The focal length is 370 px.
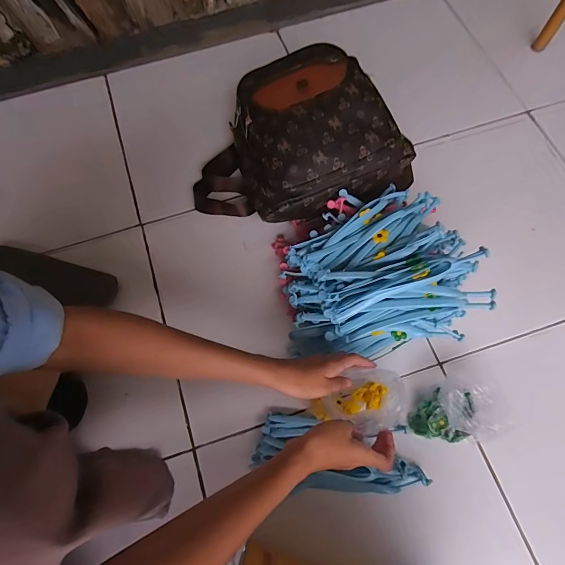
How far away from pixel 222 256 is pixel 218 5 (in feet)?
1.749

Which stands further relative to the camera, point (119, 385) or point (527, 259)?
point (527, 259)

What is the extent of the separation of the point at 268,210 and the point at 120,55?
50.4 centimetres

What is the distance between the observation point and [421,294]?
49.5cm

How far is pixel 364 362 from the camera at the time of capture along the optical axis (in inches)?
18.64

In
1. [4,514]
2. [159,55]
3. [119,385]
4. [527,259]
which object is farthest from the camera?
[159,55]

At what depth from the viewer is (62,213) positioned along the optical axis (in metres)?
0.739

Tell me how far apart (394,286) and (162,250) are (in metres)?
0.400

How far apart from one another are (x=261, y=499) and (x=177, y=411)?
256 mm

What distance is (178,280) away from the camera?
64.6 centimetres

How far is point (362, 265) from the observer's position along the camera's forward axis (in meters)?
0.527

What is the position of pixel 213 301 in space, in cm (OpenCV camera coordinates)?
(-12.4, 3.4, 64.6)

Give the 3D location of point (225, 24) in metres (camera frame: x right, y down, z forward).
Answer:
(-0.123, -0.553, 0.785)

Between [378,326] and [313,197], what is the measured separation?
0.224 metres

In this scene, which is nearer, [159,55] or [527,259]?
[527,259]

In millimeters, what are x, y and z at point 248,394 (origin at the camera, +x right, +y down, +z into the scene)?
(-52, 171, 555)

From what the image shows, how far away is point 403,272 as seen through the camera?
485 mm

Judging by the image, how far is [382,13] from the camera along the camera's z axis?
2.757 feet

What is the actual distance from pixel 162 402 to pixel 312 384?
26.5cm

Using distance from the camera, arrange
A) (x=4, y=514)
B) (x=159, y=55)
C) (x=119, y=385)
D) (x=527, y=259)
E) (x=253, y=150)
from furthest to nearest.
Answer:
(x=159, y=55) > (x=527, y=259) > (x=253, y=150) > (x=119, y=385) > (x=4, y=514)

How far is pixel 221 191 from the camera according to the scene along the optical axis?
67.9 centimetres

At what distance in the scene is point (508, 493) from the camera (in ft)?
2.354

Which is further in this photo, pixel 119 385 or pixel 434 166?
pixel 434 166
